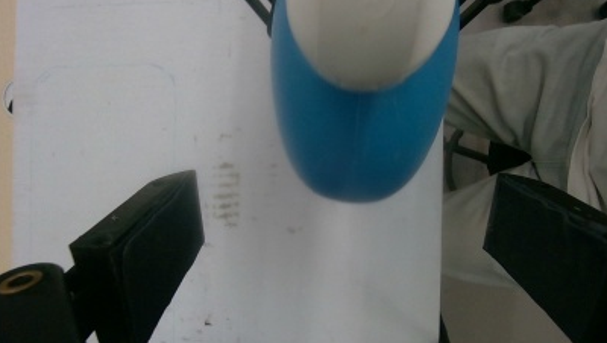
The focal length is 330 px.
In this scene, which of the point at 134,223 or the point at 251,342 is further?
the point at 251,342

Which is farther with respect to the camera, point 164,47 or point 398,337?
point 164,47

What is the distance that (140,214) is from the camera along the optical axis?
74 mm

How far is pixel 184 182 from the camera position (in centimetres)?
9.2

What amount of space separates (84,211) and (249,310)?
0.23m

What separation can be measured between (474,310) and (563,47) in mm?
762

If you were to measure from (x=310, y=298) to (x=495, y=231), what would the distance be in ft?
0.98

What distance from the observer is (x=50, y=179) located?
39.7 centimetres

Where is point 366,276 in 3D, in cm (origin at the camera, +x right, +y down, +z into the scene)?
(6.9, 11.5, 35.7)

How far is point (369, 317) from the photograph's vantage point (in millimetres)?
356

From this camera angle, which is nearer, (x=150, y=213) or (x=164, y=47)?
(x=150, y=213)

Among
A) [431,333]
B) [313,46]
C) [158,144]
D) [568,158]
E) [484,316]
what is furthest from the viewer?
[484,316]

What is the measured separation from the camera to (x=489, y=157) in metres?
0.61

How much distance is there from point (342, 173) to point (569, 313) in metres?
0.06

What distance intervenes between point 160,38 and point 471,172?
839 mm

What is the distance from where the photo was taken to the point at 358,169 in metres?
0.10

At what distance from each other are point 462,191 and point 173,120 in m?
0.43

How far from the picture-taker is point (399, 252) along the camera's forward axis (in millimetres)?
354

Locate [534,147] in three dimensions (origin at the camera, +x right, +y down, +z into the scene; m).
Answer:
(0.345, -0.035, 0.480)

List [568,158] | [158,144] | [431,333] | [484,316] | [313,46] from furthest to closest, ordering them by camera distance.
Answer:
[484,316], [568,158], [158,144], [431,333], [313,46]

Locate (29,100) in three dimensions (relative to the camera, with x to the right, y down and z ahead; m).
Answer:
(-0.329, -0.085, 0.402)

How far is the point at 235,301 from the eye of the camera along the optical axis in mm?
370

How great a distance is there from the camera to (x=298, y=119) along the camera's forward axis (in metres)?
0.09
